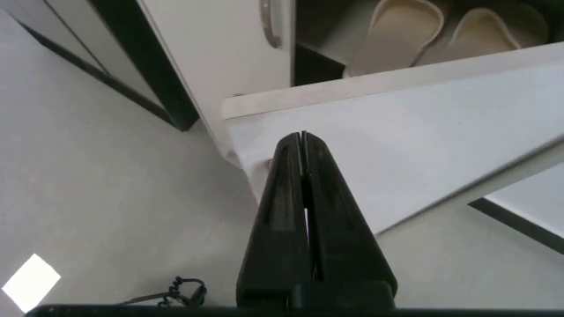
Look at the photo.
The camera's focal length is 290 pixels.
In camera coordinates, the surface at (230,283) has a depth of 887 millimeters.
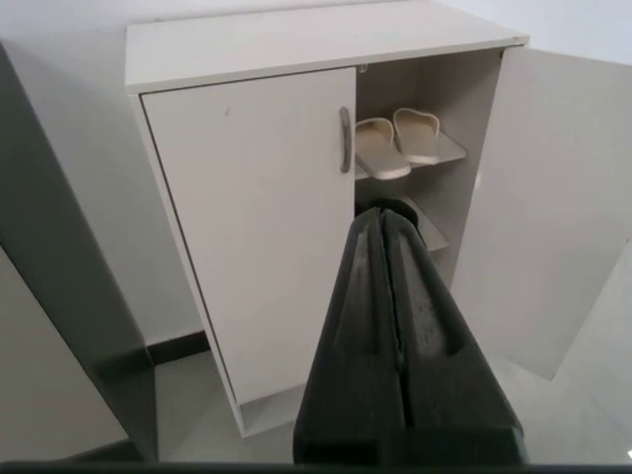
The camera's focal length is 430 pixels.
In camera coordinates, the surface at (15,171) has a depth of 600 millimeters.
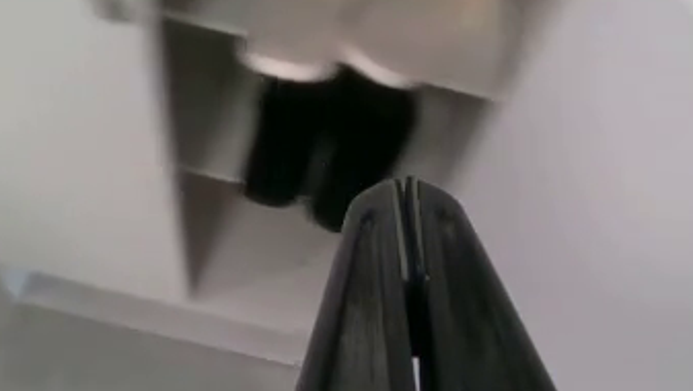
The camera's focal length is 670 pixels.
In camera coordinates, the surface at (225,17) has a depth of 561 millimeters.
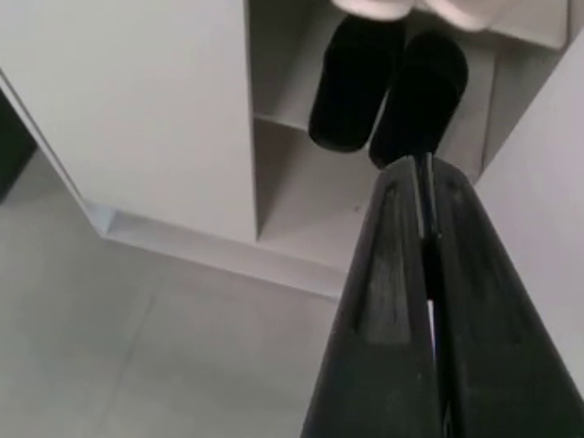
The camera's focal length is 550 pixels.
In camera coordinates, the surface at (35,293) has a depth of 989 millimeters.
